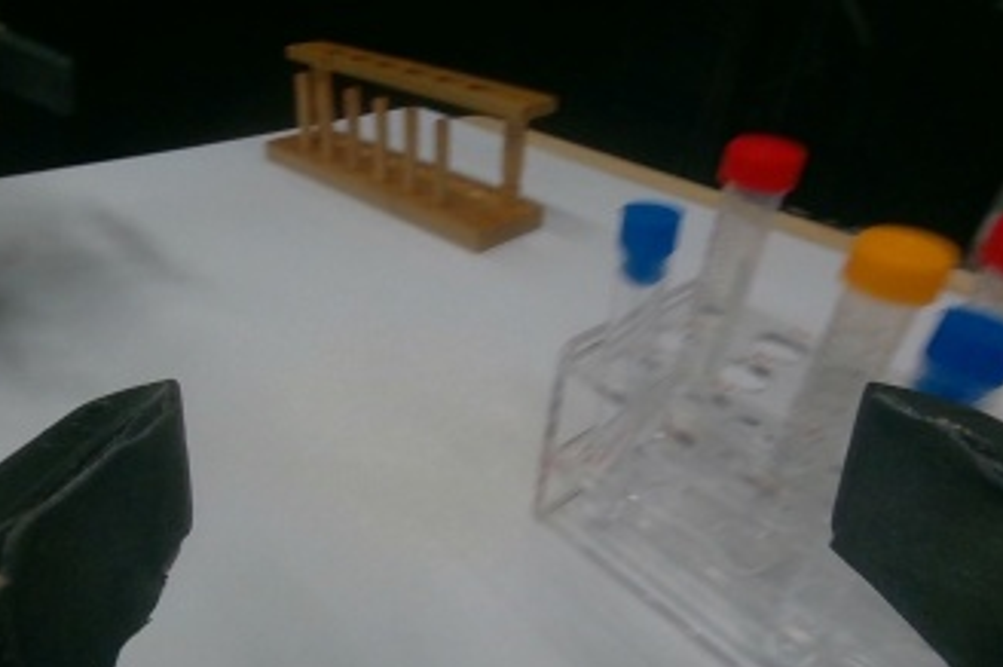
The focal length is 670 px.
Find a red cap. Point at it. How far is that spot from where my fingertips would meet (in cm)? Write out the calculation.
Where the fingertips would meet: pixel (494, 417), depth: about 11.2 cm
Red cap: pixel (766, 157), depth: about 19.0 cm
Forward = object depth - fingertip depth = 19.0 - 11.2 = 7.8 cm
Right of the fingertips: about 8.4 cm
Down from the fingertips: about -6.9 cm
Total distance = sqrt(forward^2 + right^2 + down^2) = sqrt(7.8^2 + 8.4^2 + (-6.9)^2) = 13.4 cm
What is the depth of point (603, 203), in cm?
49.9
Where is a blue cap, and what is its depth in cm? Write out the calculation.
Pixel: (646, 231)
Edge pixels: (642, 284), (653, 202)
Size in pixels = sqrt((653 - 642)^2 + (284 - 202)^2) = 83 px
True size: about 2.2 cm
Depth = focal length * true size / size in pixels = 670 * 2.2 / 83 = 17.8 cm
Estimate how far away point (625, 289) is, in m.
0.19
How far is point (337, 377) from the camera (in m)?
0.31
